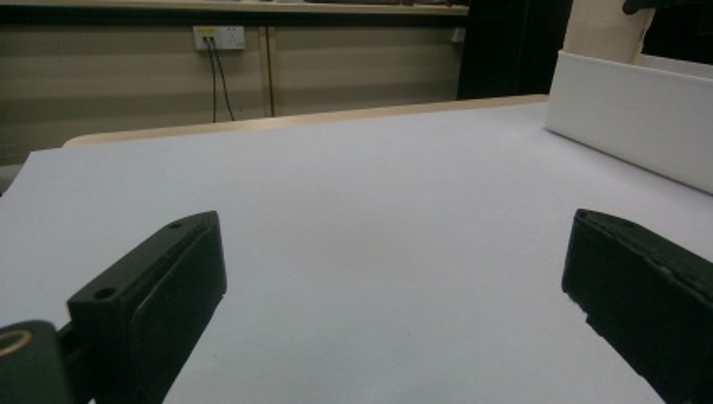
Question: Quick one: depth of point [158, 332] in meters?
Answer: ~0.06 m

Question: Say how far point [204, 101] is from point [256, 101]. Give it in meters.
Answer: ~0.20 m

Question: Please compare point [451, 283] and point [241, 98] and say which is nearer to the camera.
Answer: point [451, 283]

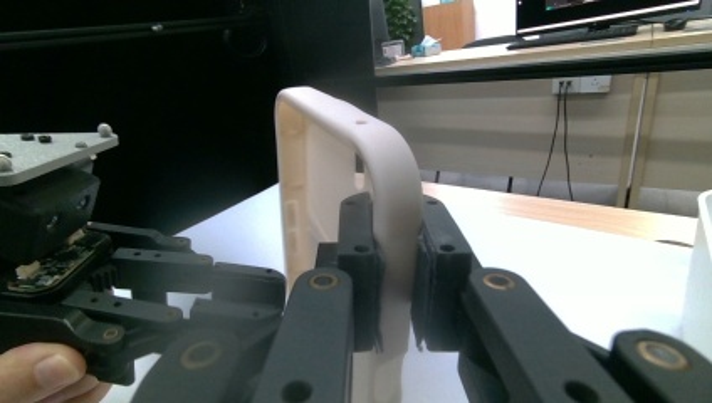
Question: Quick one: depth of point [664, 158] in meters?
Answer: ~1.21 m

Question: Say how far point [649, 167] is from point [664, 158]. Give it in meters.
Answer: ~0.05 m

Question: Please compare point [41, 165] and point [649, 167] and say which is nearer to the camera.
Answer: point [41, 165]

